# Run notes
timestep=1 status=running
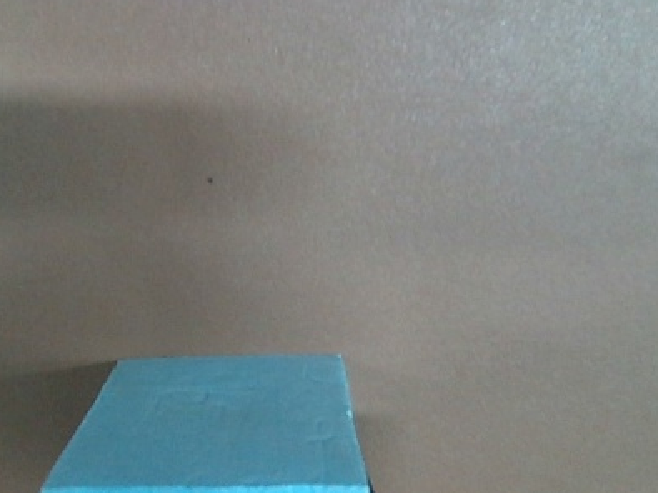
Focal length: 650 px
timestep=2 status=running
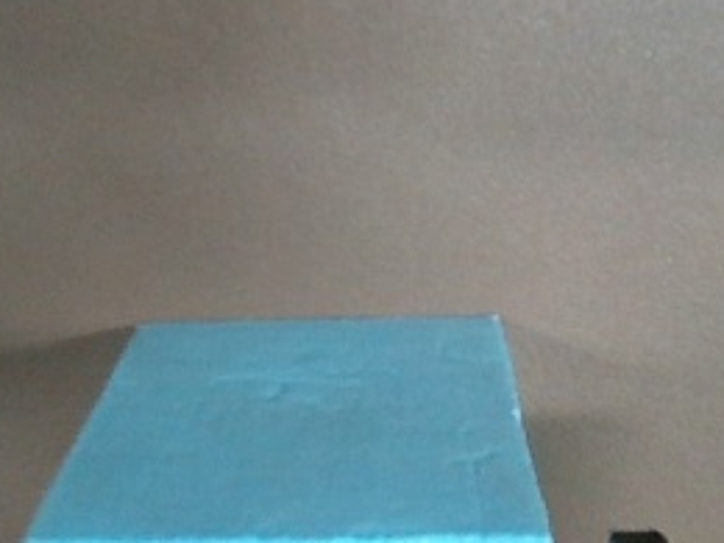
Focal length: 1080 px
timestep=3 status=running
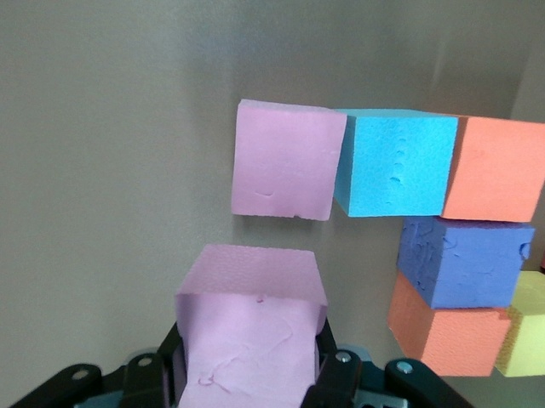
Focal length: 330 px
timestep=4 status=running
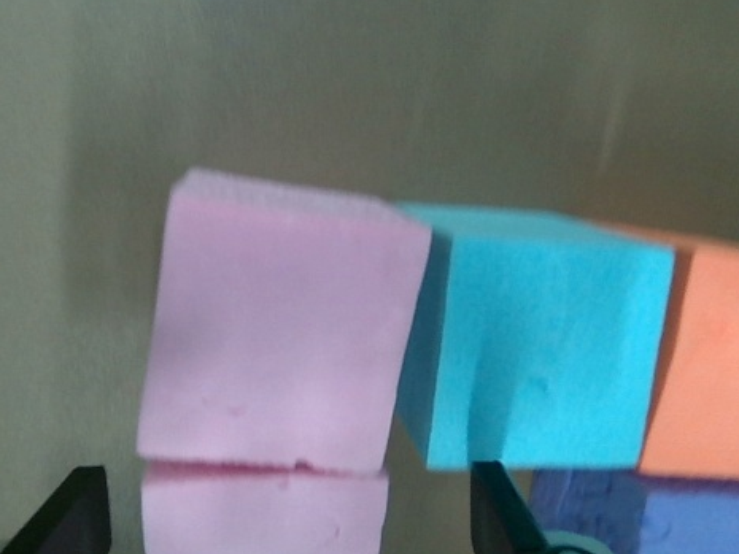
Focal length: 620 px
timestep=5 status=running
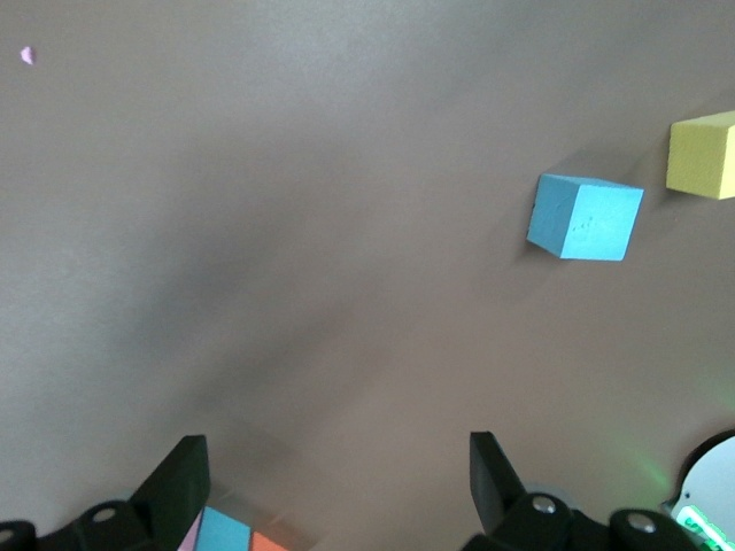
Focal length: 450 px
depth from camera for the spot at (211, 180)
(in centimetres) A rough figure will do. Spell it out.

thirty-five centimetres

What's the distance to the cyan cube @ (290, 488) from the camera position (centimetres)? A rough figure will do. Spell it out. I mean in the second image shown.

thirteen centimetres

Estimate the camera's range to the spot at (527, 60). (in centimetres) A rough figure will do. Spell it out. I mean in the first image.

sixteen centimetres

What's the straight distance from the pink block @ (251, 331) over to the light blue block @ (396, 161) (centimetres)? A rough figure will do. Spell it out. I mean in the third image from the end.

twelve centimetres

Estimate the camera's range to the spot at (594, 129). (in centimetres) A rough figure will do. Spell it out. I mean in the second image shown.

seventeen centimetres

